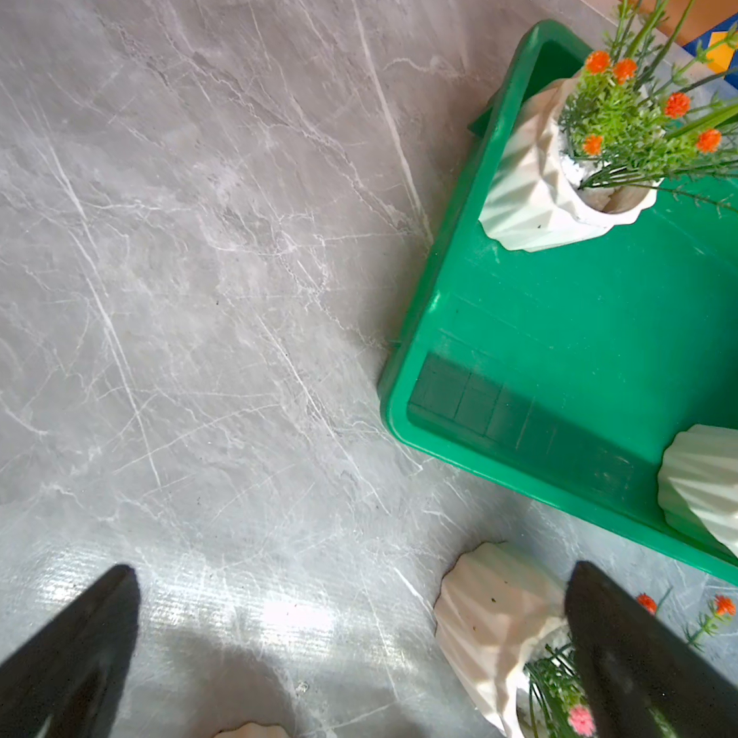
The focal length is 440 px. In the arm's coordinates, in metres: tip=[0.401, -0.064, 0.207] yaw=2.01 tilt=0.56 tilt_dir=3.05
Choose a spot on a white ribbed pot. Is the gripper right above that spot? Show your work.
White ribbed pot: pixel (497, 608)
Spot straight below the gripper: (265, 426)
Offset right in the picture ≈ 0.133 m
Offset up in the picture ≈ -0.101 m
Picture right, in the arm's axes = (cos(yaw), sin(yaw)) = (cos(2.01), sin(2.01)) = (-0.425, 0.905)
Picture up, in the arm's axes = (-sin(yaw), cos(yaw)) = (-0.905, -0.425)
Move = offset right × picture right + offset up × picture up = 0.133 × (-0.425, 0.905) + (-0.101) × (-0.905, -0.425) = (0.035, 0.163) m
New position = tip + move = (0.401, -0.064) + (0.035, 0.163) = (0.436, 0.099) m
Length of the move = √(0.035² + 0.163²) = 0.167 m
Lined up (within 0.02 m)? 0.167 ≥ 0.02, so no
